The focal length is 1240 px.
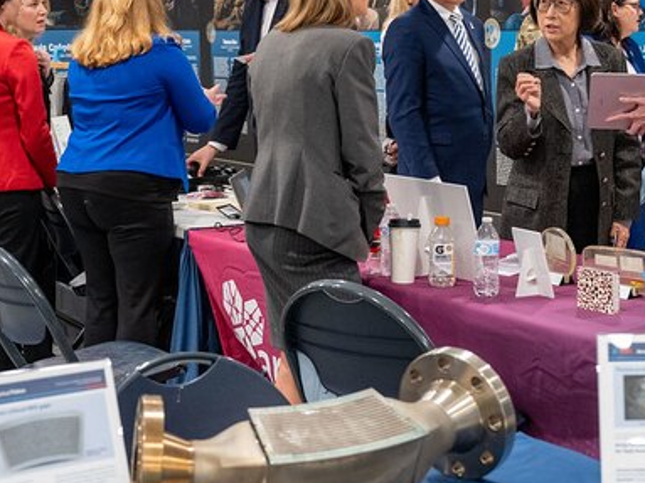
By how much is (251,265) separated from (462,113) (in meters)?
0.97

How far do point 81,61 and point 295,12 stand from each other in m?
0.98

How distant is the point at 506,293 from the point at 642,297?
298 mm

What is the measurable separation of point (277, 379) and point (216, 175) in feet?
6.26

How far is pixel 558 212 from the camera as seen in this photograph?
351cm

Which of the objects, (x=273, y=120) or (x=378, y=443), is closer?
(x=378, y=443)

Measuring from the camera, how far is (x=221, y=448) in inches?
45.2

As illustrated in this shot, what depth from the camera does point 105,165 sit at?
12.1ft

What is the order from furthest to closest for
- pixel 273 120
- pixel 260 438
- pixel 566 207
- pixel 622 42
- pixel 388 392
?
pixel 622 42 > pixel 566 207 > pixel 273 120 > pixel 388 392 > pixel 260 438

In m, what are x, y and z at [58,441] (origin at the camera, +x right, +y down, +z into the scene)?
(-0.24, 0.18, 1.15)

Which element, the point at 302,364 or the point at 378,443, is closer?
the point at 378,443

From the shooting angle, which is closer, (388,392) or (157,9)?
(388,392)

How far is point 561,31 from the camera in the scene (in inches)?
139

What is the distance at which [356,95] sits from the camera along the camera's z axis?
282cm

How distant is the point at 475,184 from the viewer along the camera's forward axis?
4.07 meters

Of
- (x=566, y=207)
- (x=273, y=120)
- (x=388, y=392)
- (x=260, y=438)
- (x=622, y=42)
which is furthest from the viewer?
(x=622, y=42)

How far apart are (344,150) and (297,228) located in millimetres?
213

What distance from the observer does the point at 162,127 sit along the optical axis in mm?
3726

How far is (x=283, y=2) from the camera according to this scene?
411cm

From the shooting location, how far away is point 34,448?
115 centimetres

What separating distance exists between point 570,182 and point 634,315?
1.07 meters

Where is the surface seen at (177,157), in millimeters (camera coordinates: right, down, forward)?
(-439, -256, 3774)

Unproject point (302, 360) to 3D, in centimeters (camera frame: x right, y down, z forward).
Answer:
(-4, 23, 244)
